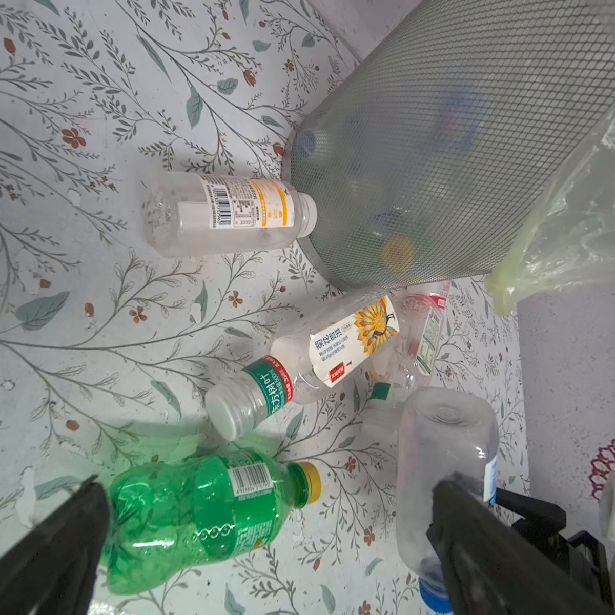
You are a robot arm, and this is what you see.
Which side of the photo is the green bottle located at x=194, y=516 not on, right or left?
Answer:
Right.
From the camera's view, does putting your hand on the right side of the blue label located at x=490, y=479 and pushing move the blue label located at x=490, y=479 toward the small green-banded bottle located at x=253, y=396?
Answer:
Yes.
To put the small green-banded bottle located at x=253, y=396 on the opposite side of the blue label located at x=490, y=479 in the camera's view, should it be moved right or left?
Answer:
Right.
Of the two sideways gaps around the green bottle located at x=194, y=516, is the gap to the left border the smaller one?
Answer:
Yes.
